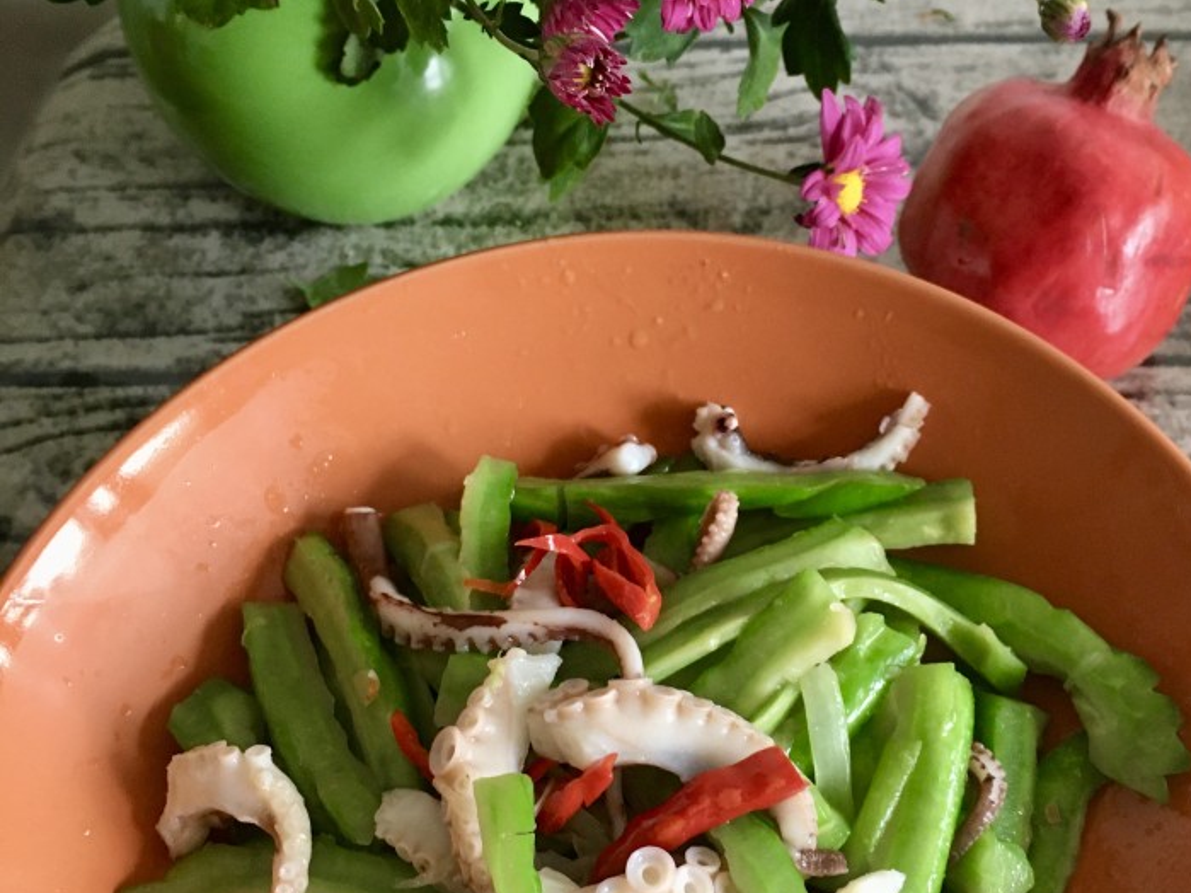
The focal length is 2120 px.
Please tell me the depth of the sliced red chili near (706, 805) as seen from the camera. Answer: 43.3 cm.
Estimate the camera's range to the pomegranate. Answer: 54.3 cm.
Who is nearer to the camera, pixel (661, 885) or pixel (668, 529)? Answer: Pixel (661, 885).
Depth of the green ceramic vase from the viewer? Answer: 53.2 cm.
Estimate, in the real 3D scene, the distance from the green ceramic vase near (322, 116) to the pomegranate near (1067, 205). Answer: 19.0 cm.
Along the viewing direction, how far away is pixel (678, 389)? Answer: 51.7 cm.
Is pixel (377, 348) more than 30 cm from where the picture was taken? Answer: Yes.
